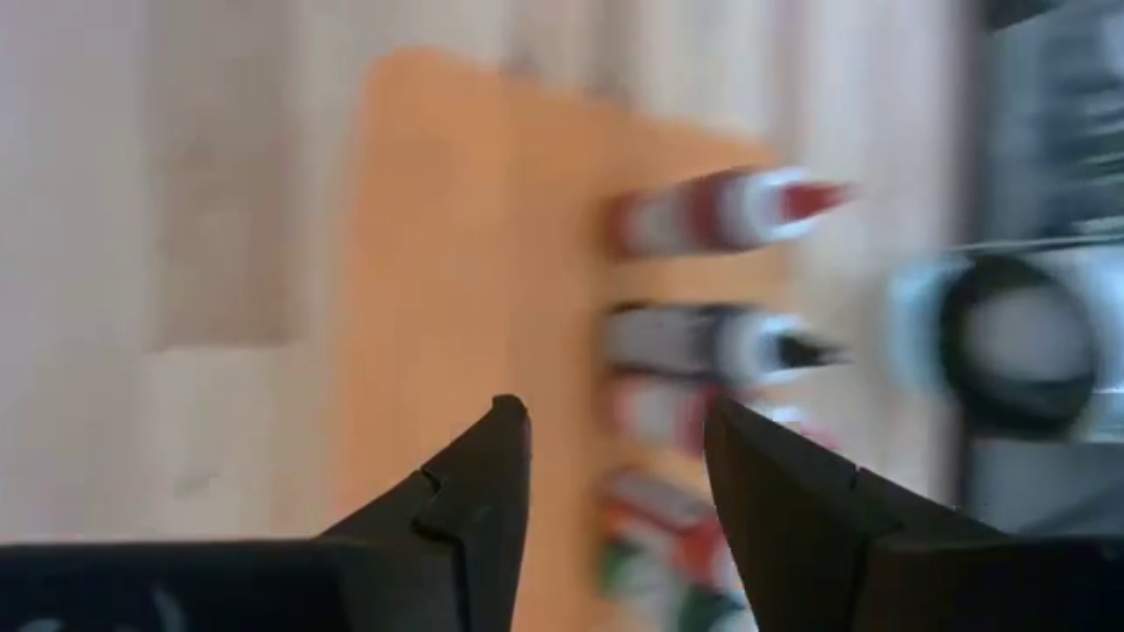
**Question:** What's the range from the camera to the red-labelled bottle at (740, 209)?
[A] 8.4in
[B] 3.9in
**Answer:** [A]

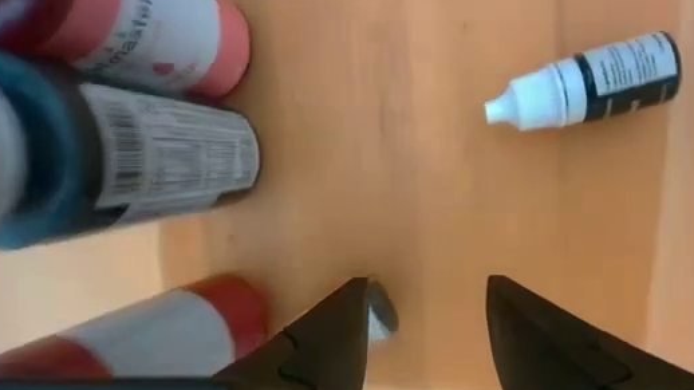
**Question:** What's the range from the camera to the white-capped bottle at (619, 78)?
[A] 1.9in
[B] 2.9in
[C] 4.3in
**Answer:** [C]

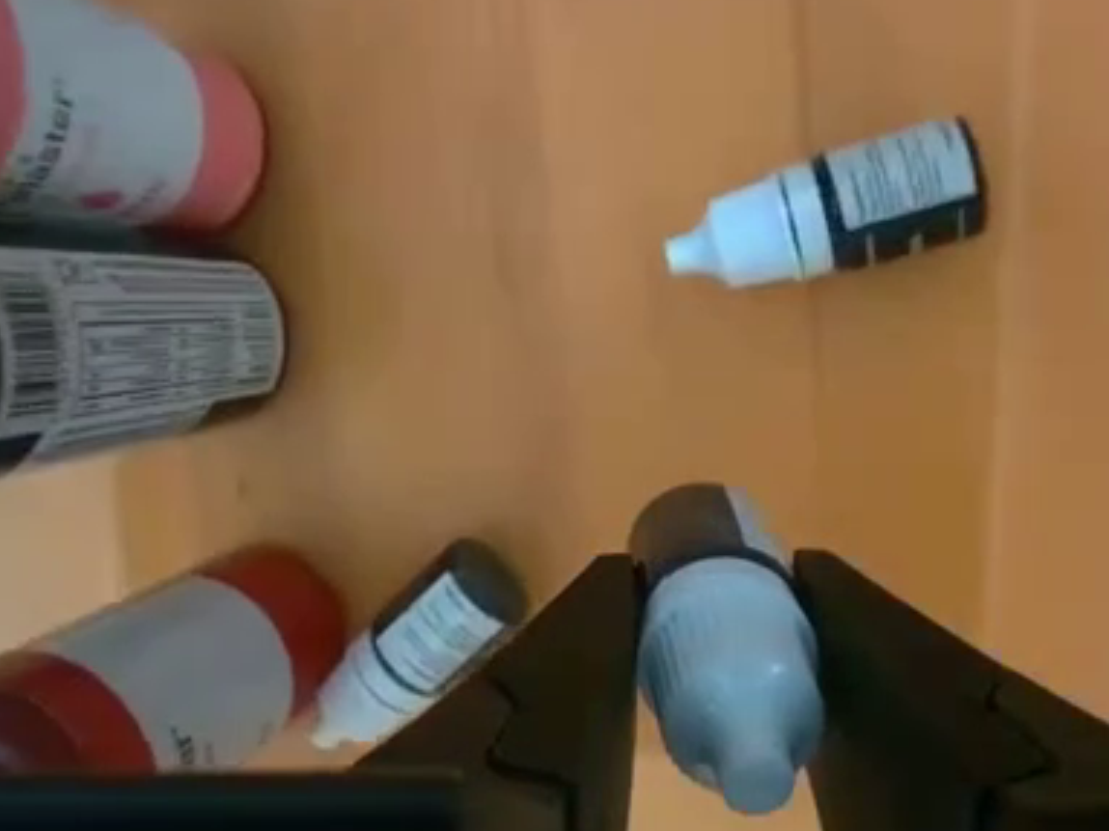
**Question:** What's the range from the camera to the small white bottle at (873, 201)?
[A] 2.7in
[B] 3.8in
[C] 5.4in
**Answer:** [C]

